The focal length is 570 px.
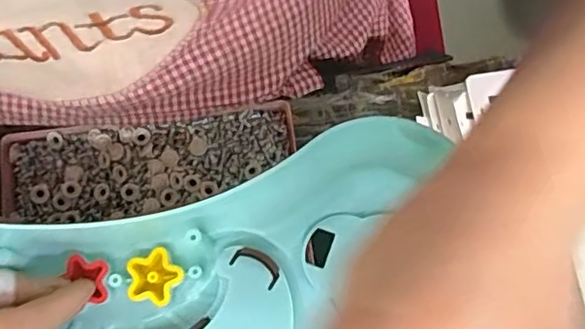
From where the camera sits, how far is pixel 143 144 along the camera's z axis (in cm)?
31.4

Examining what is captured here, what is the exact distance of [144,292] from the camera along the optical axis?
266 millimetres

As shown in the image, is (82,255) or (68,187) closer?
(82,255)

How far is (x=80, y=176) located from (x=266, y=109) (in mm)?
111

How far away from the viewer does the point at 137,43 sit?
0.234 metres

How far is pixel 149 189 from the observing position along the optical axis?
314 mm

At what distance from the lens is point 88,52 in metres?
0.228

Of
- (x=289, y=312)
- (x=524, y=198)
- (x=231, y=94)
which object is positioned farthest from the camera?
(x=231, y=94)

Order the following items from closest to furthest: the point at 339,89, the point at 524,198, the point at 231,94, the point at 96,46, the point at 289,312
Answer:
1. the point at 524,198
2. the point at 96,46
3. the point at 289,312
4. the point at 231,94
5. the point at 339,89

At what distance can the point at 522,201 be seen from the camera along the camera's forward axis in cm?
16.5

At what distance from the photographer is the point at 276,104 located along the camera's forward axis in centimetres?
32.5

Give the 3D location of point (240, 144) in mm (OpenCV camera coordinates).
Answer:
(-29, -11, 317)

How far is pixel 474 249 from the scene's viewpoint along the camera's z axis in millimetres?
158

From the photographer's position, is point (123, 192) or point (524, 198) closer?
point (524, 198)

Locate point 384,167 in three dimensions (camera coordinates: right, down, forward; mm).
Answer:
(41, 2, 252)

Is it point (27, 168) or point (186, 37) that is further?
point (27, 168)

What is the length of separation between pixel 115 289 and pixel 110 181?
0.070m

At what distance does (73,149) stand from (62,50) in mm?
108

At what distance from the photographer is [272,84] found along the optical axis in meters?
0.309

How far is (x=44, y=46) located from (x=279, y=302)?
0.471 ft

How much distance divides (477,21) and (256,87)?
3.305 feet

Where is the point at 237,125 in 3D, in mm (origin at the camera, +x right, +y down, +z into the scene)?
(-31, -22, 321)

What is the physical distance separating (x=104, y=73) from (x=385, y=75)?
0.565ft
